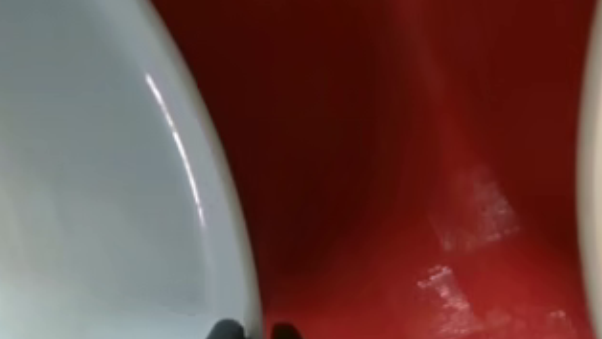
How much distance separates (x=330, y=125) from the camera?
102mm

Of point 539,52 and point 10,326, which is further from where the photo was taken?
point 10,326

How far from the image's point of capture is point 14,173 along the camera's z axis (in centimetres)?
11.1

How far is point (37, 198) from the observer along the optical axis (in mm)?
111

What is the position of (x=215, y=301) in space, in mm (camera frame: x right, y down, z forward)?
(-15, 23, 110)

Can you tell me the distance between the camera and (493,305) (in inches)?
4.10

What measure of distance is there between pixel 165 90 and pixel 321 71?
1.04 inches

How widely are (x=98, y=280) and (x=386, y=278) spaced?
0.169 feet

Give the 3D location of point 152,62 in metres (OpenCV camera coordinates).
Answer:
(-0.025, -0.018, 0.102)

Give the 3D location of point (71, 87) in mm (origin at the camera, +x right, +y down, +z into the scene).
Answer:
(-40, -14, 105)

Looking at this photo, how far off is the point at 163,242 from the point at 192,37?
3.6 cm

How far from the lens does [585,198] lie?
96 millimetres

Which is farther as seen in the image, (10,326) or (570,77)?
(10,326)

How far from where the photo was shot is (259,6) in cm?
9.9

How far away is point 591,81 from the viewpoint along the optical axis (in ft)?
0.300

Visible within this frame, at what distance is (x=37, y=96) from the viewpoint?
107 millimetres

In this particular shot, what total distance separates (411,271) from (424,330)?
0.035 ft

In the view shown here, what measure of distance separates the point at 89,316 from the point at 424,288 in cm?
6.1

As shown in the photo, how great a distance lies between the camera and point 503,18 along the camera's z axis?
0.094m
